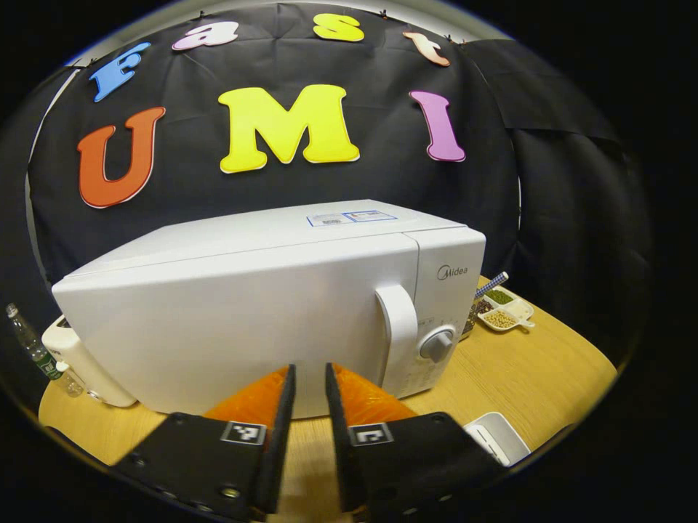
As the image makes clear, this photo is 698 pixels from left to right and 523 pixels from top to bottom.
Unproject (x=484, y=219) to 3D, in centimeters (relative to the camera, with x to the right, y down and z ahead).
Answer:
(48.2, -16.4, 70.7)

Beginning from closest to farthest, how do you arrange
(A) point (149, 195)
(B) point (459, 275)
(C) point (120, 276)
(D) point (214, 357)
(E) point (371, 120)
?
(C) point (120, 276) → (D) point (214, 357) → (B) point (459, 275) → (A) point (149, 195) → (E) point (371, 120)

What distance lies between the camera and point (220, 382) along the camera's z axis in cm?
15.1

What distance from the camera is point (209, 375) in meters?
0.145

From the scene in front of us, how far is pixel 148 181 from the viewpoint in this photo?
0.368m

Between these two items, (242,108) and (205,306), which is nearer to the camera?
(205,306)

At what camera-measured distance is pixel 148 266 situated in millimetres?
114

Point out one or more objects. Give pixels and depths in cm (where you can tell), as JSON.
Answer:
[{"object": "round knob", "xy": [437, 343], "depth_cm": 19.4}, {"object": "white microwave oven", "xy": [261, 311], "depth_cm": 13.6}, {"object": "white appliance", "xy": [82, 362]}, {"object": "wooden table", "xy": [529, 370]}, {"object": "plastic bottle", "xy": [31, 345]}]

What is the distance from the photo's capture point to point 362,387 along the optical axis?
112 millimetres

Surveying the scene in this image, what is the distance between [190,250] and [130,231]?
47.7cm

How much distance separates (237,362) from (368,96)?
2.424 feet

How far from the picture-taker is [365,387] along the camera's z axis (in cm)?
11.2

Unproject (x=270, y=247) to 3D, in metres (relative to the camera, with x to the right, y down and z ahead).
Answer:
(-0.050, -0.010, 0.141)

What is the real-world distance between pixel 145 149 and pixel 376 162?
611mm

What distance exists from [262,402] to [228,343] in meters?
0.068

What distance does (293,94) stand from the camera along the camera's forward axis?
0.448 meters

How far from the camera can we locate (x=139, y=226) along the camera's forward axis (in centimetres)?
38.3

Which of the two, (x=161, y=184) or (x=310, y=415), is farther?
(x=161, y=184)
